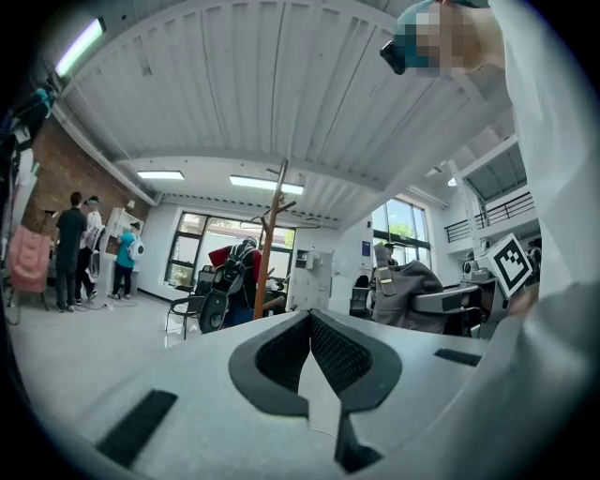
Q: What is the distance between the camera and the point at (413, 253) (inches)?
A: 186.9 inches
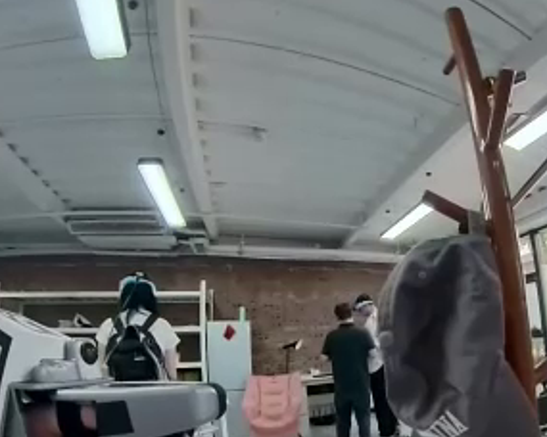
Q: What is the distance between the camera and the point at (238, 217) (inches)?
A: 160.1 inches
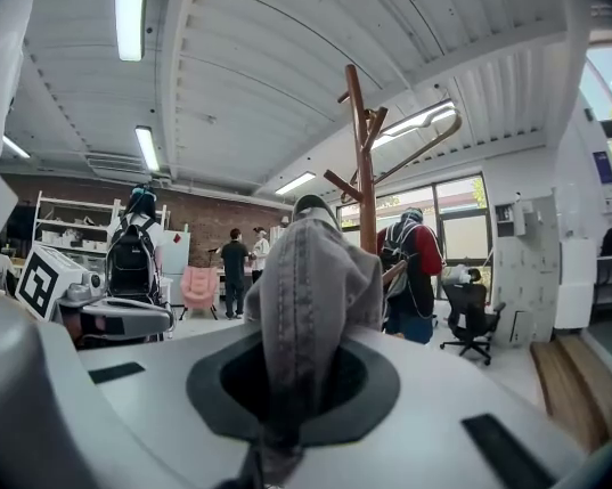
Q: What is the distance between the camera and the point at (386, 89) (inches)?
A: 50.9 inches
